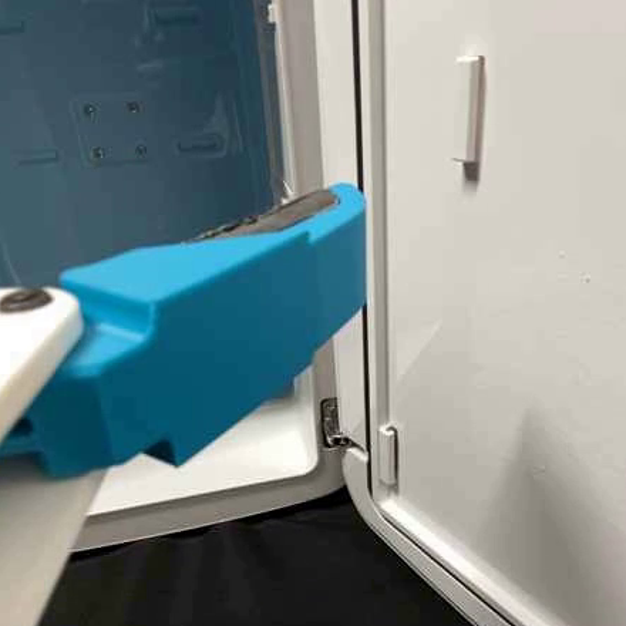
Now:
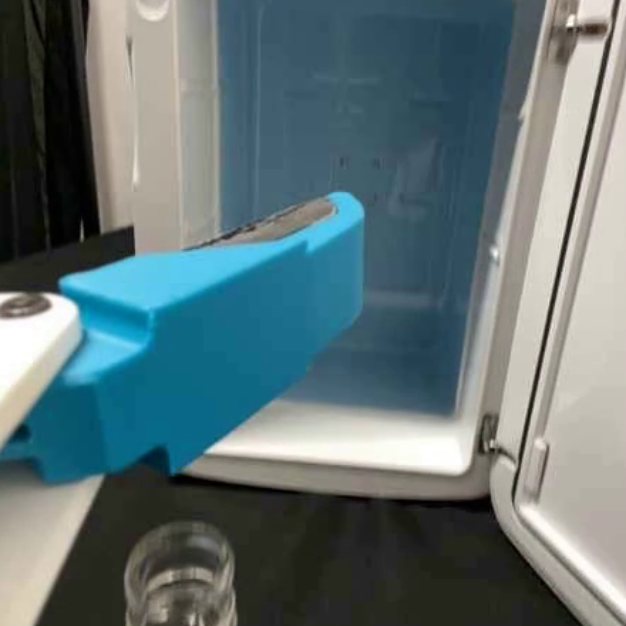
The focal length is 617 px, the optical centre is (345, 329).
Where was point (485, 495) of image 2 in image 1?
[342, 488]
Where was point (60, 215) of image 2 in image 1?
out of view
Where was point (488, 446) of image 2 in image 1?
[333, 436]
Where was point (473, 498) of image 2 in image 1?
[330, 493]
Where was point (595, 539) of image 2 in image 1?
[464, 529]
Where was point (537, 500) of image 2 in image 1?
[396, 490]
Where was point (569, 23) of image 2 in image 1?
out of view
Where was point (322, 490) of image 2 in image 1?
[147, 534]
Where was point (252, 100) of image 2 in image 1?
out of view
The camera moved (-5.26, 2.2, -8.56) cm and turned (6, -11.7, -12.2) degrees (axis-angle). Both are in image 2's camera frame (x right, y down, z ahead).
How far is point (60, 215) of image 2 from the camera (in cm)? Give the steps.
Match in image 1: out of view, so can't triangulate
Depth ≈ 116.9 cm
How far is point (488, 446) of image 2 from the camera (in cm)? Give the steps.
Match in image 1: (333, 436)
Lens distortion: small
Corrected for the turn = (333, 436) rotated by (-6, 11.7, 12.2) degrees = (430, 514)
Disparity in y = 514 - 446 = 68 px
Pixels from centre = 514 - 329 = 185 px
Depth = (focal length · move down - pixels from centre · move ahead) / disparity = (617 · 2.2 - 185 · (-8.56)) / 68 = (1357.4 - (-1583.6)) / 68 = 2941 / 68 = 43.2 cm
